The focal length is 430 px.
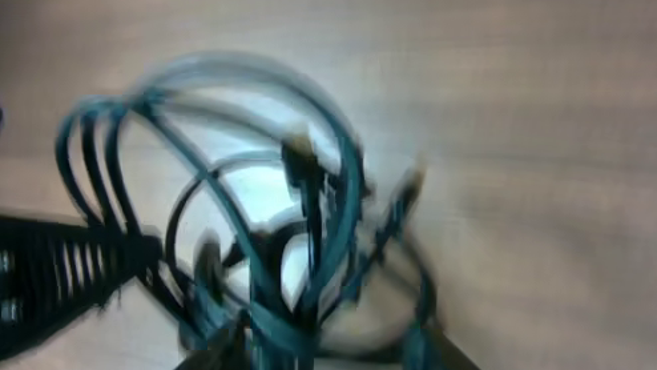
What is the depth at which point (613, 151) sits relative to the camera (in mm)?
295

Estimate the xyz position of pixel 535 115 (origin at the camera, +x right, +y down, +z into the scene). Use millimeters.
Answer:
(155, -52, 321)

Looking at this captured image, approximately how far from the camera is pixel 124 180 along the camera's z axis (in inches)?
19.79

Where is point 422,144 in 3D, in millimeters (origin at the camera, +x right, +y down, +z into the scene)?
(77, -33, 355)

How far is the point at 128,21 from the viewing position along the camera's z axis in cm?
55.5

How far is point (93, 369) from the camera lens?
47.0 cm

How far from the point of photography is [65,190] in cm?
54.3

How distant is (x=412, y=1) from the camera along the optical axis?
38.2cm

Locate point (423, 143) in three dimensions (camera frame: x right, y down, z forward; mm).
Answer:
(78, -34, 355)

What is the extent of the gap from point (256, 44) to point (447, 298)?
31.4 centimetres

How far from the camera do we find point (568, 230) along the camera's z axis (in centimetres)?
29.8

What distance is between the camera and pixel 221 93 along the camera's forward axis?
1.512ft

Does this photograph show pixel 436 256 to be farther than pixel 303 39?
No

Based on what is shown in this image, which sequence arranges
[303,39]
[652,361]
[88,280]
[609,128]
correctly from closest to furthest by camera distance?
[88,280], [652,361], [609,128], [303,39]

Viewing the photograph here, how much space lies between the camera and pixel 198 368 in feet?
0.229

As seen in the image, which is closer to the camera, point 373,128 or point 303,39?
point 373,128

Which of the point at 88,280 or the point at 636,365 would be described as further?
the point at 636,365

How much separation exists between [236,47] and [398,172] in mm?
234

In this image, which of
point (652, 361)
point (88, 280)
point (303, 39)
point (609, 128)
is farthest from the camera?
point (303, 39)

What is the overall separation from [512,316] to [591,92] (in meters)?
0.170

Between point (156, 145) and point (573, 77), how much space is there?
1.367 ft

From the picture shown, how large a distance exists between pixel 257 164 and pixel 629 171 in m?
0.306

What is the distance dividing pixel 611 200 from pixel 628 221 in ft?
0.056
